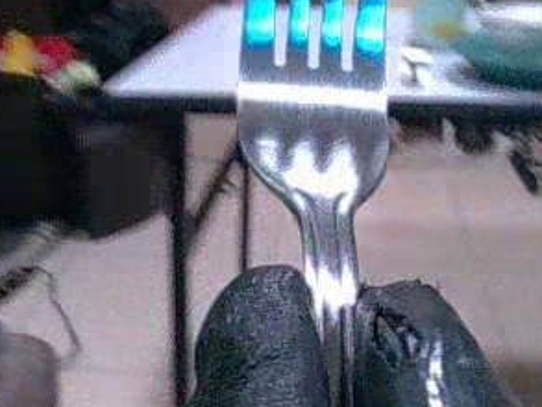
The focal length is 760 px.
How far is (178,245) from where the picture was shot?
35.65 inches

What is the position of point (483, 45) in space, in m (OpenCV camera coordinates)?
(0.234, -0.174, 0.841)

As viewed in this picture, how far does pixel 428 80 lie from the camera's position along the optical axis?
85.1 centimetres

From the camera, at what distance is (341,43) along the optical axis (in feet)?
0.421

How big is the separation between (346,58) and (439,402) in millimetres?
74

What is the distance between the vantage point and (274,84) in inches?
4.93

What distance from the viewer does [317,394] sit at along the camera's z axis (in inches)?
2.69

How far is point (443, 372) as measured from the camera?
0.229ft

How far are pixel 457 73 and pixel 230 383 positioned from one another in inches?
33.41

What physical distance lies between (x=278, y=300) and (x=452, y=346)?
0.74 inches

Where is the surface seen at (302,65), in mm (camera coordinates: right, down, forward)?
(5, -23, 127)

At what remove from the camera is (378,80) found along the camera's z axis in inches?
4.95

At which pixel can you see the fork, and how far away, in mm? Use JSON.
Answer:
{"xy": [319, 23], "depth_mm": 131}

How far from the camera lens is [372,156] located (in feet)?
0.388
